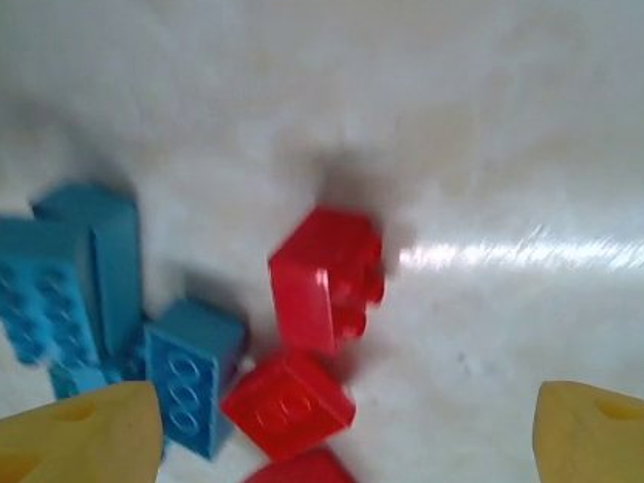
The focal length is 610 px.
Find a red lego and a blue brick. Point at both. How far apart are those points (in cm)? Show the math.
Red lego: pixel (287, 406), depth ≈ 21.6 cm
Blue brick: pixel (197, 344), depth ≈ 22.1 cm
Gap across the image ≈ 3.9 cm
Depth gap = 22.1 - 21.6 = 0.5 cm
Straight-line distance = √(gap across the image² + depth gap²) = √(3.9² + 0.5²) = 3.9 cm
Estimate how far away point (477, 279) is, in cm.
18.5
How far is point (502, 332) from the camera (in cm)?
19.1
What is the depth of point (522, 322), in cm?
18.6
